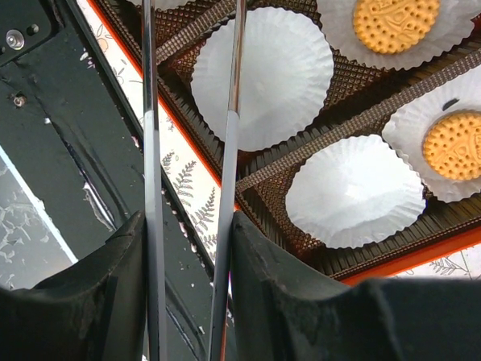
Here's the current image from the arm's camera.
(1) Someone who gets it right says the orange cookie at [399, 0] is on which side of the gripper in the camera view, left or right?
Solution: right
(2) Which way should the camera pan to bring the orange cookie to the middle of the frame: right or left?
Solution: right
